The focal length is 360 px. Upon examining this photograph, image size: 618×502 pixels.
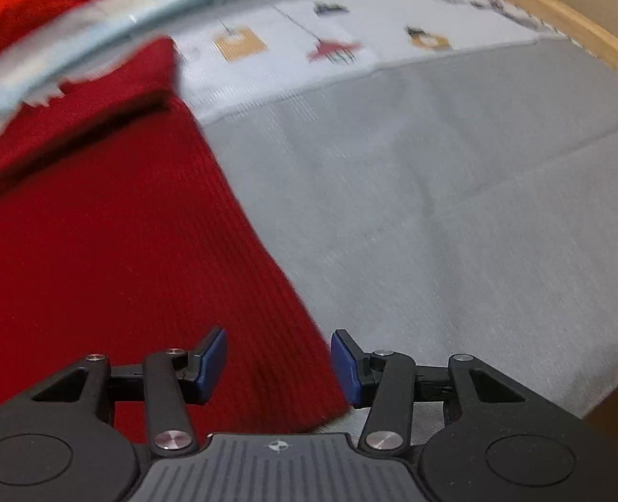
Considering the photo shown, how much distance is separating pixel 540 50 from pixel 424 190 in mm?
378

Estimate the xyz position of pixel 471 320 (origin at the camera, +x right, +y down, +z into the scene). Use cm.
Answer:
(10.0, 4.2, 20.3)

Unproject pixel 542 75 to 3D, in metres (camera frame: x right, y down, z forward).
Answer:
(0.305, -0.223, 0.349)

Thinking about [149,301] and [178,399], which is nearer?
[178,399]

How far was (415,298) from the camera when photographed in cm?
21.5

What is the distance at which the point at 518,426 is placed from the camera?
0.06 metres

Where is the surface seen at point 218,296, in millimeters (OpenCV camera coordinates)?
(-58, 29, 224)

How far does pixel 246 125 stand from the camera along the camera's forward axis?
333 millimetres

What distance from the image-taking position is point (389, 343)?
0.660 ft

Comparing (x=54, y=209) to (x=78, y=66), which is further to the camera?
(x=78, y=66)

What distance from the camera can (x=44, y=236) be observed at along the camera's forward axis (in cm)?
27.2

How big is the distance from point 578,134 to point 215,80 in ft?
1.39

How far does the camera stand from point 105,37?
55.5cm

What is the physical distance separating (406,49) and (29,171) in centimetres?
49.3

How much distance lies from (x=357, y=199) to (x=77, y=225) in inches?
9.56

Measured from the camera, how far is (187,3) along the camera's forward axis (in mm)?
574

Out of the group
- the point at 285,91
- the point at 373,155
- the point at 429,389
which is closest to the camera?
the point at 429,389

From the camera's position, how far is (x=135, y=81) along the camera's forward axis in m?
0.36

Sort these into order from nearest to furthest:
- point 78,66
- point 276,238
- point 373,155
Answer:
point 276,238, point 373,155, point 78,66

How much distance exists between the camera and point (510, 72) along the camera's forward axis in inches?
13.87

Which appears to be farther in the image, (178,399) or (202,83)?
(202,83)

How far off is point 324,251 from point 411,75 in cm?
25.0

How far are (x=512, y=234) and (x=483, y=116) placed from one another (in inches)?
5.66
